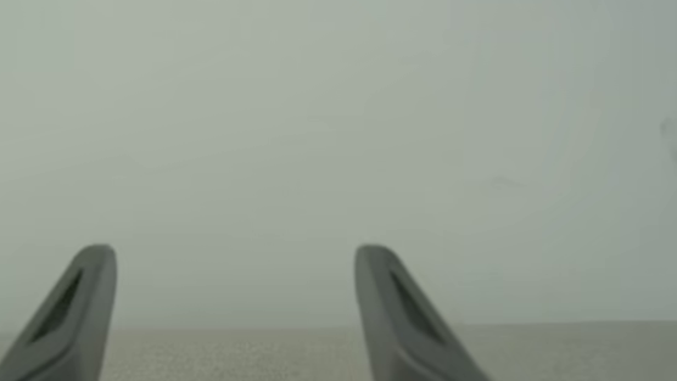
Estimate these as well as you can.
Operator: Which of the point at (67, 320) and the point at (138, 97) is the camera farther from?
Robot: the point at (138, 97)
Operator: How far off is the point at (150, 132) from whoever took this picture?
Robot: roughly 60.5cm
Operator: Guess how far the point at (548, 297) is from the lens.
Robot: roughly 67.0cm
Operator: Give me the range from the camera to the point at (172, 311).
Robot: roughly 66.1cm
